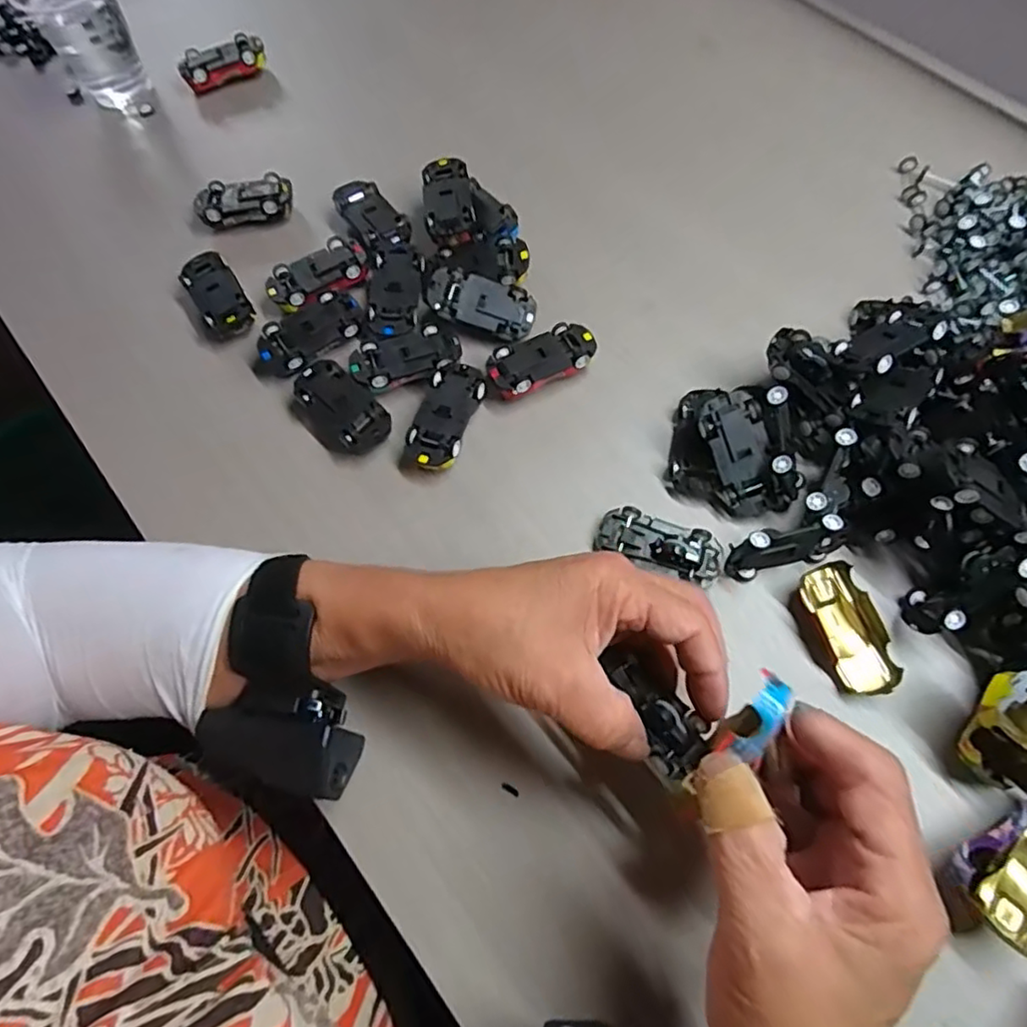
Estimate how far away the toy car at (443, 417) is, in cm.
36.0
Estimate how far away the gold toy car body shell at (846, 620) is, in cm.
31.5
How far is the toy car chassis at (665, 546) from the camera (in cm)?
33.2
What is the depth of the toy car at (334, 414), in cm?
36.5
